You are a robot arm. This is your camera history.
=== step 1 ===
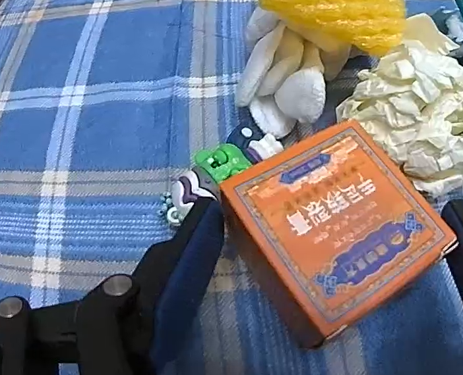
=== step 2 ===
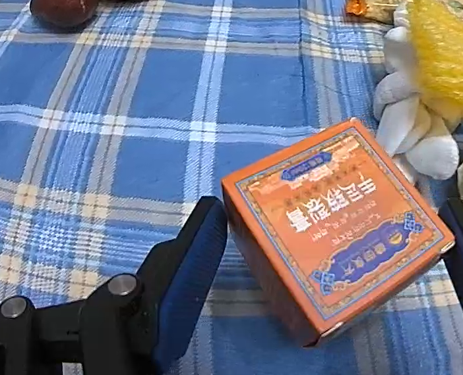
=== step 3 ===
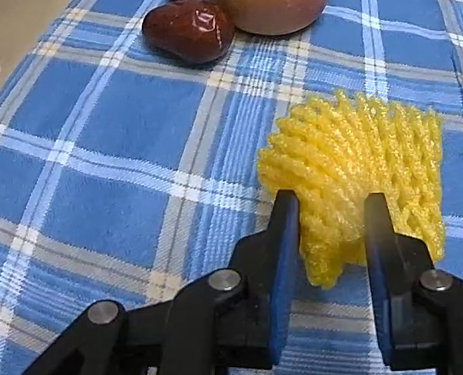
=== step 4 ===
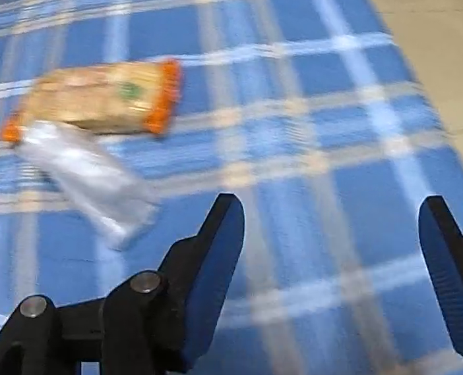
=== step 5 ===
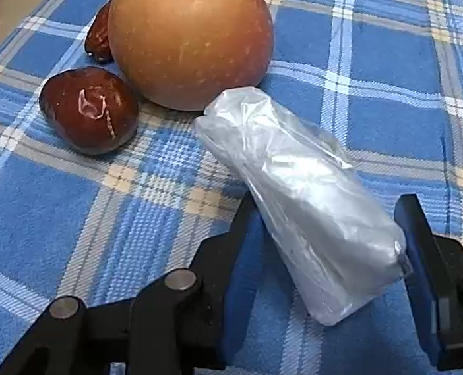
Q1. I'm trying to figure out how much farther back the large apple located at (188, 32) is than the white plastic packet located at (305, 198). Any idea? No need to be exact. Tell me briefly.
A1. Depth difference is 45 mm.

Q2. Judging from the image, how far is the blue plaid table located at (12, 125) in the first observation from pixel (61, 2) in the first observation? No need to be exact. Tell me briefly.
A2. 93 mm or so.

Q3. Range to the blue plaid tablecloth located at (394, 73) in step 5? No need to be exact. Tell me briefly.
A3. Somewhere near 202 mm.

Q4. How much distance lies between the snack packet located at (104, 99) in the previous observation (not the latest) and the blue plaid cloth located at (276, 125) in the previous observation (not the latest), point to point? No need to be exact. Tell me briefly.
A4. That's roughly 93 mm.

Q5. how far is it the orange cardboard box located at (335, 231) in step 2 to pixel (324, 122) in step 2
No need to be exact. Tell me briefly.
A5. 119 mm or so.

